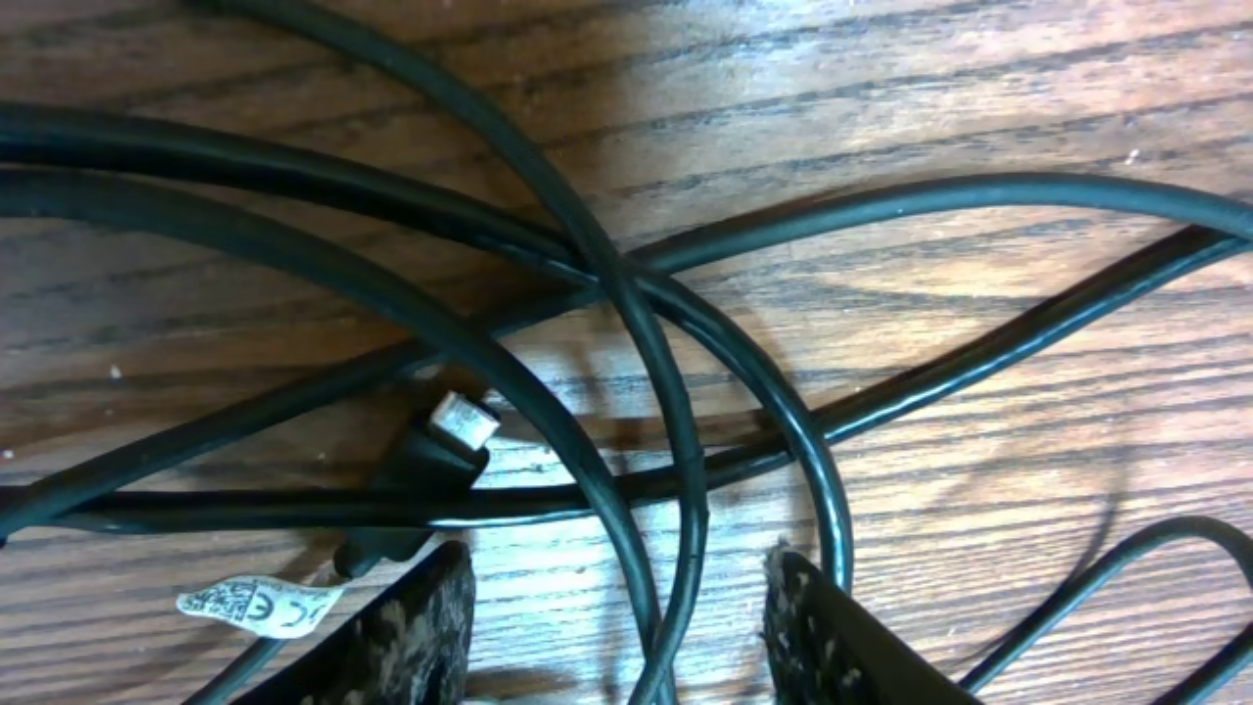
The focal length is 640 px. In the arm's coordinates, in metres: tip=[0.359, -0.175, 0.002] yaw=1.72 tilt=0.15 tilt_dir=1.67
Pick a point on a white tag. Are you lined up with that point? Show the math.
White tag: pixel (277, 608)
Going straight down, the gripper lands at: (621, 574)
Gap right in the picture ≈ -0.050 m
Gap up in the picture ≈ -0.001 m
Picture right, in the arm's axes = (cos(yaw), sin(yaw)) = (cos(1.72), sin(1.72)) = (-0.149, 0.989)
Picture up, in the arm's axes = (-sin(yaw), cos(yaw)) = (-0.989, -0.149)
Move = gap right * picture right + gap up * picture up = -0.050 * (-0.149, 0.989) + (-0.001) * (-0.989, -0.149) = (0.008, -0.049) m
Goal = tip + move = (0.359, -0.175) + (0.008, -0.049) = (0.367, -0.224) m
Length of the move = sqrt(0.008^2 + (-0.049)^2) = 0.050 m
Lined up (within 0.02 m)? 0.050 >= 0.02, so no
